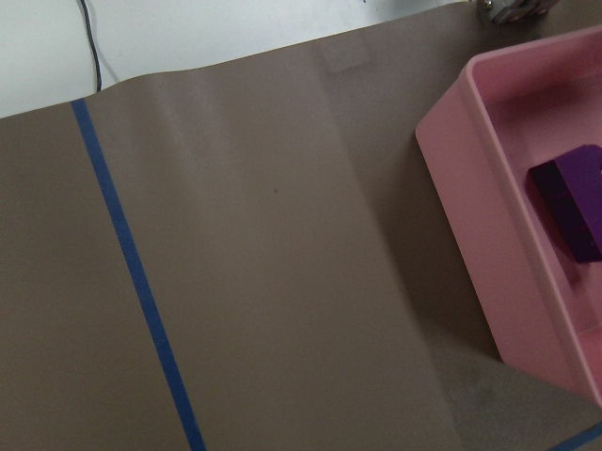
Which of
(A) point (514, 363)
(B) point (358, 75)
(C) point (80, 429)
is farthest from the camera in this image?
(B) point (358, 75)

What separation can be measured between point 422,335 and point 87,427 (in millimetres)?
259

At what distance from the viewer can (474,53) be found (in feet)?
1.311

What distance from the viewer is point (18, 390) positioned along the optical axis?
0.993 ft

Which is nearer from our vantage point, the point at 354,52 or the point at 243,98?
the point at 243,98

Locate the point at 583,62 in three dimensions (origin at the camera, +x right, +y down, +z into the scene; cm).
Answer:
(25.1, -14.7, 38.7)

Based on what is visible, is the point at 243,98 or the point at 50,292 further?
the point at 243,98

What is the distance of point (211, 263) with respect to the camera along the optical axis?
1.098ft

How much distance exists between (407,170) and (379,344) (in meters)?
0.147

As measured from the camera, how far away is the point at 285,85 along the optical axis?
36.8 centimetres

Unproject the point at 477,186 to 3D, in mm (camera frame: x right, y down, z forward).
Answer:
(131, -31, 325)

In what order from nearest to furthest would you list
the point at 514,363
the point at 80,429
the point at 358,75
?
the point at 80,429 → the point at 514,363 → the point at 358,75

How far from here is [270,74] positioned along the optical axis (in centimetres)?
36.7

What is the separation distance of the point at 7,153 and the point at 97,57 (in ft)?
0.583

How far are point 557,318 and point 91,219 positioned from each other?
331 mm

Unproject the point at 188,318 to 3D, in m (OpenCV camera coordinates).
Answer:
(-0.084, 0.068, 0.325)

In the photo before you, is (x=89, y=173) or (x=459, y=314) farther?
(x=459, y=314)

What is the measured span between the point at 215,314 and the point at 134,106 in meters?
0.174

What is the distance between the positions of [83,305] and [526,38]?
0.447 meters

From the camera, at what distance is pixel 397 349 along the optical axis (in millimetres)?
348

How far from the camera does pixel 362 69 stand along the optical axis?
382mm

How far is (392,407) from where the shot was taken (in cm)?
34.1

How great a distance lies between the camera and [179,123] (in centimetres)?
34.7
